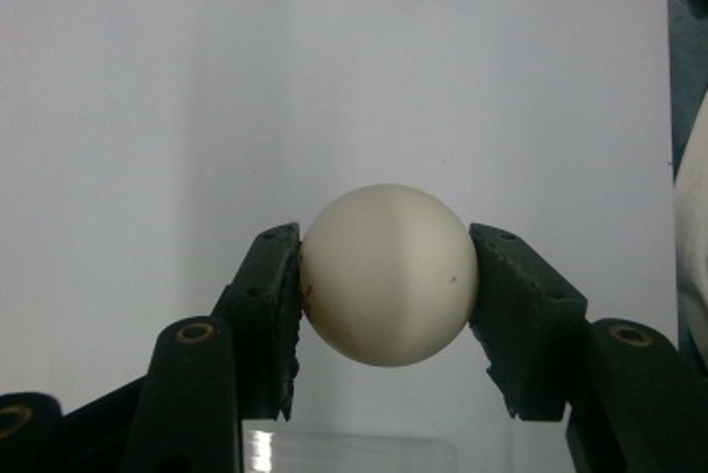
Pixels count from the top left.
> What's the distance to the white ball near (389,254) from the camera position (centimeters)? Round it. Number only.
8
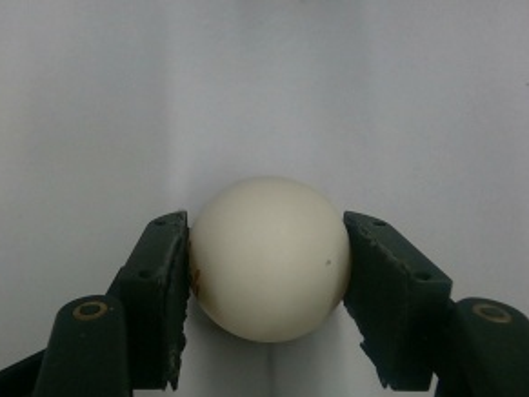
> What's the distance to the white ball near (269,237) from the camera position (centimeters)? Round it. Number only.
8
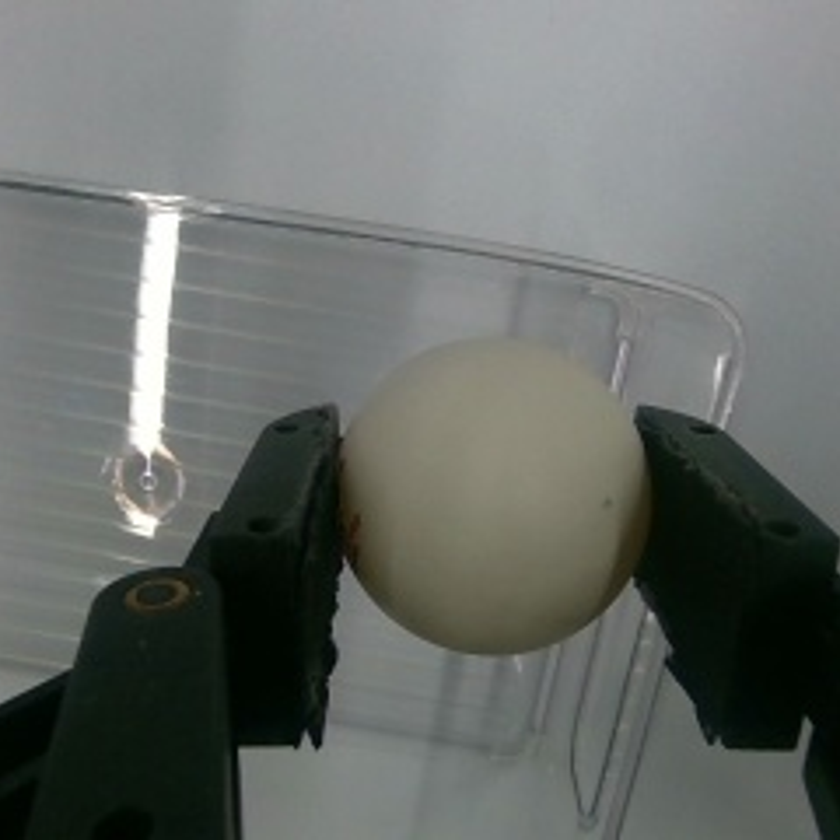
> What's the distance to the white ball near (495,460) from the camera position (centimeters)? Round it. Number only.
8
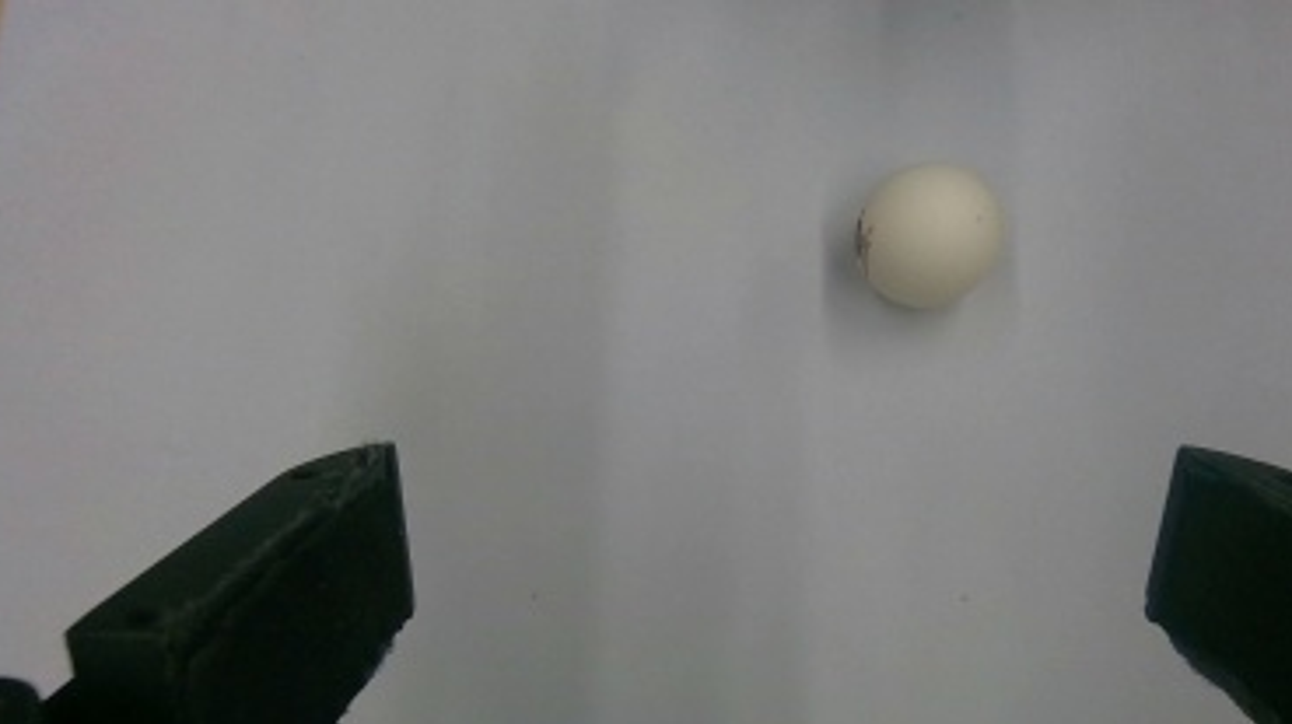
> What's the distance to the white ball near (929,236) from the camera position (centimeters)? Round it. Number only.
20
